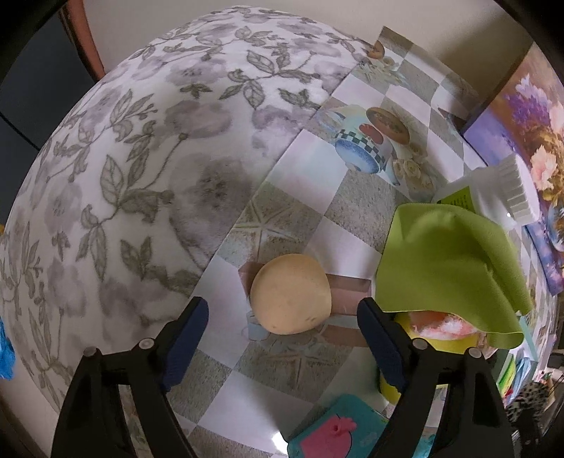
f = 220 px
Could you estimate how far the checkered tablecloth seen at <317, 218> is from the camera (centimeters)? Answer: 15.0 cm
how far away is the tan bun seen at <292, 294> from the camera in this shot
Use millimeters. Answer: 122 mm
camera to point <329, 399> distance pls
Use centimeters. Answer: 12.7 cm
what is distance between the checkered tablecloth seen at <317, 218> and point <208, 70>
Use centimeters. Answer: 20.2 cm
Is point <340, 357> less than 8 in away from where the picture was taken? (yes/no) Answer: yes
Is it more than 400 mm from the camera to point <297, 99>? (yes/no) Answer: no
